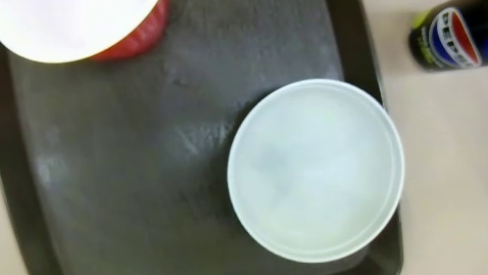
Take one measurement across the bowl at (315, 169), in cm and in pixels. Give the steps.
Actual size ≈ 11.5 cm
Edge pixels: (315, 79), (315, 263)
Size in pixels = 263 − 79 = 184 px
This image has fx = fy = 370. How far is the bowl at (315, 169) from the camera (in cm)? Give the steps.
Depth = focal length × actual size / size in pixels = 370 × 11.5 / 184 = 23.1 cm
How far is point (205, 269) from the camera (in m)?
0.277
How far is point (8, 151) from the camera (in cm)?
24.6
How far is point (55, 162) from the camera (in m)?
0.257
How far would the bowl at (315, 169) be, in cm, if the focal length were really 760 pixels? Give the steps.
Depth = focal length × actual size / size in pixels = 760 × 11.5 / 184 = 47.5 cm
